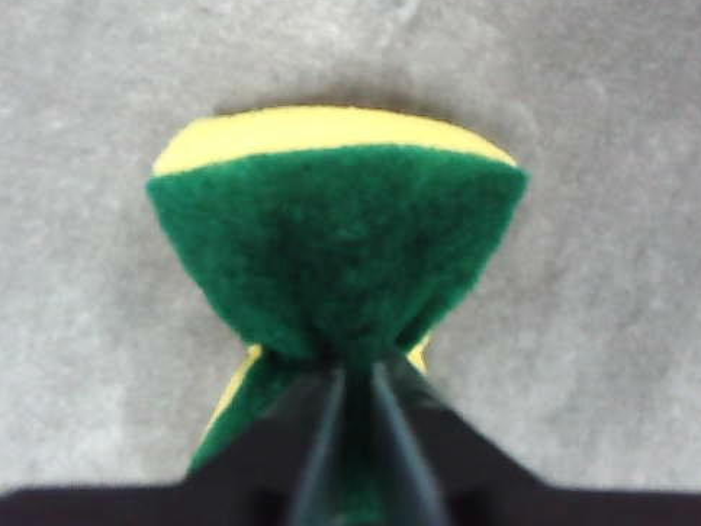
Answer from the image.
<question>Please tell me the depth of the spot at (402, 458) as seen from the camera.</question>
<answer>3.6 inches</answer>
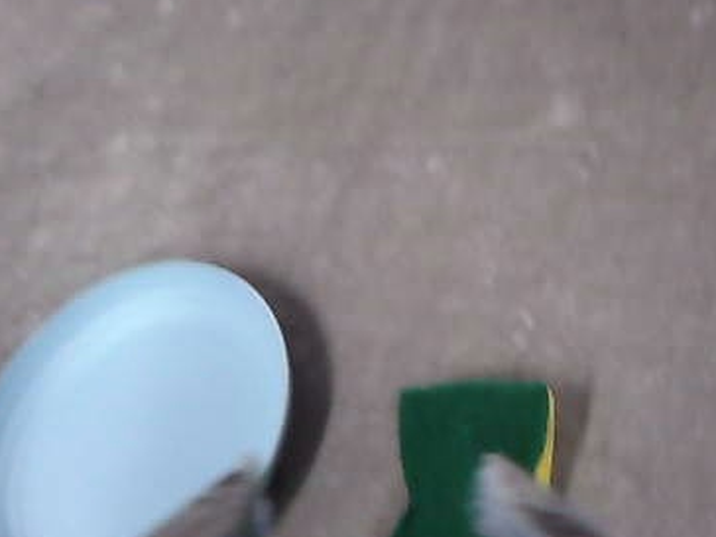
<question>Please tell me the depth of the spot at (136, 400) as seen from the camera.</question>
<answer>19.4 inches</answer>
